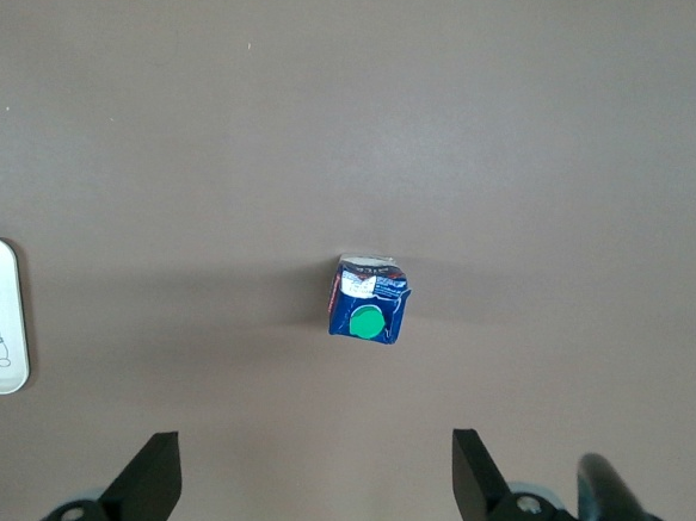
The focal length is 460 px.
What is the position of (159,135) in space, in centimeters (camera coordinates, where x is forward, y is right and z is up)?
(60.8, -24.8, 16.5)

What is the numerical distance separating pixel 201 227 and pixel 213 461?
347 millimetres

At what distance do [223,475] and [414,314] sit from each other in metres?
0.37

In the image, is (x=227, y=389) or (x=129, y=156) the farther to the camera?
(x=227, y=389)

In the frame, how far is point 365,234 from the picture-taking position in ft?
2.07

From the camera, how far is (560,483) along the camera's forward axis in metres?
0.69

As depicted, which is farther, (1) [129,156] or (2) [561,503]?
(2) [561,503]

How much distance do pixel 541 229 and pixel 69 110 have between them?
0.65m

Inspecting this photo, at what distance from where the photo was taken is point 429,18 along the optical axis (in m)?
0.59

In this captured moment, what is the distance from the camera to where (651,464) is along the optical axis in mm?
690

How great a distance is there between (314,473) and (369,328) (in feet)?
1.13

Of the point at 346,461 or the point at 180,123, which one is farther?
the point at 346,461

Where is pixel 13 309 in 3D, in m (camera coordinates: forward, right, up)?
(0.623, -0.457, -0.067)

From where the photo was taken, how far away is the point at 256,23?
591 mm

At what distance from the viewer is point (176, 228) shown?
624 mm

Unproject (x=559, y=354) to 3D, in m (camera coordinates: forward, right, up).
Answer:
(0.662, 0.305, -0.136)

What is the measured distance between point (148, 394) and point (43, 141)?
1.219 ft

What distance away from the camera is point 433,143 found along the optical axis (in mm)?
616

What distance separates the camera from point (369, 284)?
0.46 metres

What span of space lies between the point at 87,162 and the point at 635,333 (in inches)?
31.38

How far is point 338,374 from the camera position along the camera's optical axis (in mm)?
659
